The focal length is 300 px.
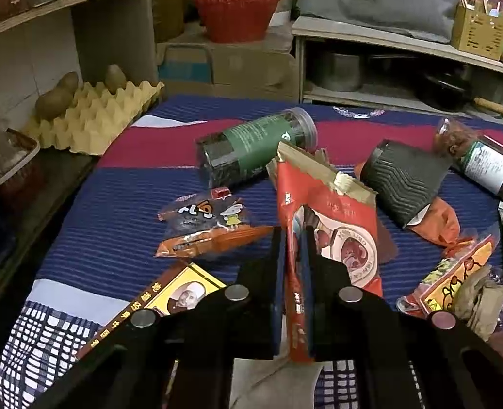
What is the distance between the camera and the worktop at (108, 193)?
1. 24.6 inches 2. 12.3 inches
2
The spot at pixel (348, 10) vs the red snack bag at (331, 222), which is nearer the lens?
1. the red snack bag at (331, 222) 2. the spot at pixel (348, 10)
1
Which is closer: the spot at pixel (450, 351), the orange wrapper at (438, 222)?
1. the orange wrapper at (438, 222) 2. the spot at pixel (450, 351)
2
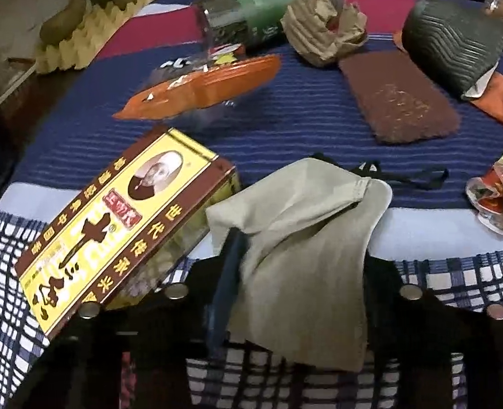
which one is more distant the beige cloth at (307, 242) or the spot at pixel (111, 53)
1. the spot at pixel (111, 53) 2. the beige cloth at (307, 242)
1
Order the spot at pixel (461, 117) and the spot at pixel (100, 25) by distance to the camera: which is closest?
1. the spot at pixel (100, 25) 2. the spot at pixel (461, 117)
2
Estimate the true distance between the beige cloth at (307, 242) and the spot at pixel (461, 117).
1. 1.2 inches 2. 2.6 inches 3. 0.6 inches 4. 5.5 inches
4
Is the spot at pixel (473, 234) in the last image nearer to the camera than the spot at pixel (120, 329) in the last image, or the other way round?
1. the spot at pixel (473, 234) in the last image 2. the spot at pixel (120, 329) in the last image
2
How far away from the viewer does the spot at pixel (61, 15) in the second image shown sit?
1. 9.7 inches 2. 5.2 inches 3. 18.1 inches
3
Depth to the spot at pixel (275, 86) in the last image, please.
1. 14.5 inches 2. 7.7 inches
2
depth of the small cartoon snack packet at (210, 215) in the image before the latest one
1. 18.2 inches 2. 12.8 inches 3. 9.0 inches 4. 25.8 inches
3
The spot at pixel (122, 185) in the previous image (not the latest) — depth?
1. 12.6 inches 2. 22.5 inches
1
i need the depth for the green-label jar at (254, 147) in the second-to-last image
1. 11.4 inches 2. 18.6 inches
1
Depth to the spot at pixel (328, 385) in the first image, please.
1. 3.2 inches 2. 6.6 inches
2
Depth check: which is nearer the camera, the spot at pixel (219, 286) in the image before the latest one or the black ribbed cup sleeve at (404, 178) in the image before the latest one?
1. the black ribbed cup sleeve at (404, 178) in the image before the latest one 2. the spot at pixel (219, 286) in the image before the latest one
2
